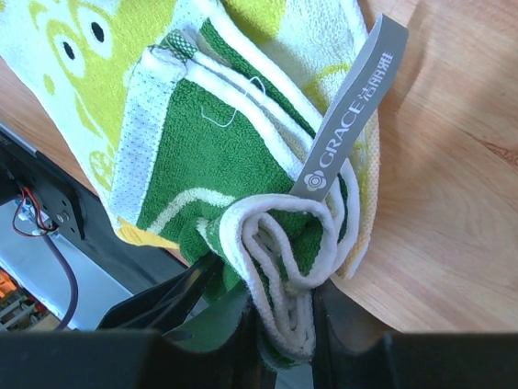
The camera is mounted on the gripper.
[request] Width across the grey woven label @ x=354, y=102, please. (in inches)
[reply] The width across the grey woven label @ x=354, y=102 works out to 0.5 inches.
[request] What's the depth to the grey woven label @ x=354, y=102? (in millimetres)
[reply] The range from the camera to the grey woven label @ x=354, y=102 is 108 millimetres.
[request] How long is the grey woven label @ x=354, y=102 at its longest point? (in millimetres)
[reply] At its longest, the grey woven label @ x=354, y=102 measures roughly 59 millimetres.
